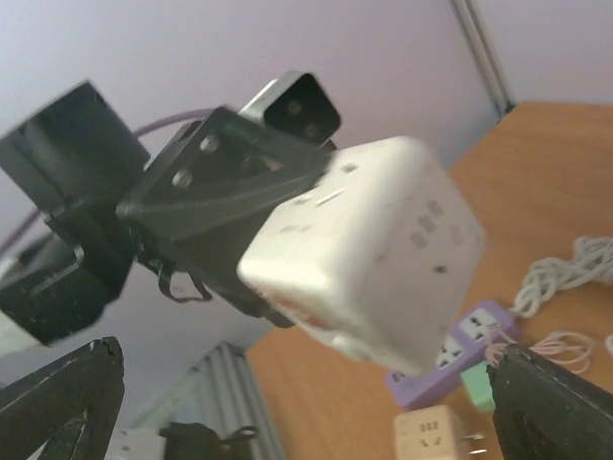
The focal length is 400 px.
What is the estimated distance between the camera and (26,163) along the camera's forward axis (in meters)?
0.226

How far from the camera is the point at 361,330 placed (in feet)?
0.369

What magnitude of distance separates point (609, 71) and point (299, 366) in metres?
0.636

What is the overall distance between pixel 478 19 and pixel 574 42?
17.4 cm

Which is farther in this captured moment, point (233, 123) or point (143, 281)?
point (143, 281)

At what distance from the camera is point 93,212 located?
0.244 meters

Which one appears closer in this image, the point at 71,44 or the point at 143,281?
the point at 71,44

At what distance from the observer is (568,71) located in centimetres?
63.3

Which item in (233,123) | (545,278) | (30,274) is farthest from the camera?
(545,278)

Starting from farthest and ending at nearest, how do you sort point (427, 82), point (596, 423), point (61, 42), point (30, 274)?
point (427, 82)
point (61, 42)
point (30, 274)
point (596, 423)

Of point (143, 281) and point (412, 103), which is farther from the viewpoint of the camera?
point (412, 103)

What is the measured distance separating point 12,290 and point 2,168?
83 millimetres

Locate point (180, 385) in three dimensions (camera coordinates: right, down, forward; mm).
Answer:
(-239, 294, 756)

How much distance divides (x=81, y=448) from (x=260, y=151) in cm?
12.4

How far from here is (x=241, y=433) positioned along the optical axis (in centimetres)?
57.1

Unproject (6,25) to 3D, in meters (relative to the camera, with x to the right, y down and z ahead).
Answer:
(-0.384, -0.261, 0.500)

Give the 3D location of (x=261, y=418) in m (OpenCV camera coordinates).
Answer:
(-0.066, 0.275, 0.584)

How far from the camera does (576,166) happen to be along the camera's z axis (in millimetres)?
565

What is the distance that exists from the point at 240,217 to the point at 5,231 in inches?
23.32

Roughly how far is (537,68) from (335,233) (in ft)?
2.431

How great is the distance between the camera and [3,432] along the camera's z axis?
60mm

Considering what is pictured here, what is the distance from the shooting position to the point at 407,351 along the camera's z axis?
0.117 meters

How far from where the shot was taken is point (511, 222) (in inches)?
22.19
